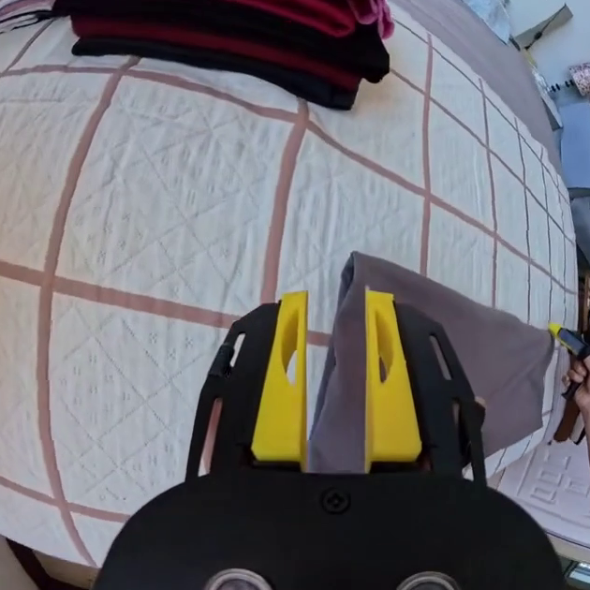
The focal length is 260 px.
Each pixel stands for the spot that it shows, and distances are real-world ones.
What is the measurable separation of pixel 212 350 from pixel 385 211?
0.224 metres

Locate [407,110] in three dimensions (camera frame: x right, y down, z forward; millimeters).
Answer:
(153, -265, 296)

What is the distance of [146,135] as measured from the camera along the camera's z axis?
183mm

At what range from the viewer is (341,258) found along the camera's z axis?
246 millimetres

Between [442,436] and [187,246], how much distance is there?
0.668 ft

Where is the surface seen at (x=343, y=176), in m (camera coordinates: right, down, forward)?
(0.047, -0.121, 0.250)

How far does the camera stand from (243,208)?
214 mm

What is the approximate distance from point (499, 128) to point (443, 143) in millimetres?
309

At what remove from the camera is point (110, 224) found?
17.7 centimetres

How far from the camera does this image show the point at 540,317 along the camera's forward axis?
45.4 cm

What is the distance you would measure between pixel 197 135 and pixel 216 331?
0.169m

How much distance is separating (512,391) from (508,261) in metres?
0.248

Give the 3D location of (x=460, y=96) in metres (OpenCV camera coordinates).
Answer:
(0.311, -0.394, 0.360)

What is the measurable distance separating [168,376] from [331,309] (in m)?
0.153

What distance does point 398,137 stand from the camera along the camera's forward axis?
11.22 inches

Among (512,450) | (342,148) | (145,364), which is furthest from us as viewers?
(512,450)

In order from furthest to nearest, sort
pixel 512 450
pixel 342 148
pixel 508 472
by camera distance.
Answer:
pixel 508 472, pixel 512 450, pixel 342 148

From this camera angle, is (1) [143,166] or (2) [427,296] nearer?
(1) [143,166]

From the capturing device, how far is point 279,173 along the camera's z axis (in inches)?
8.83

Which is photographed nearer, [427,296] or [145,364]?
[145,364]

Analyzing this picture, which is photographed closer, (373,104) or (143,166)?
(143,166)

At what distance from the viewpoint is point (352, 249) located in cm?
25.2

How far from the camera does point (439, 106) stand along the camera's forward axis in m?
0.329
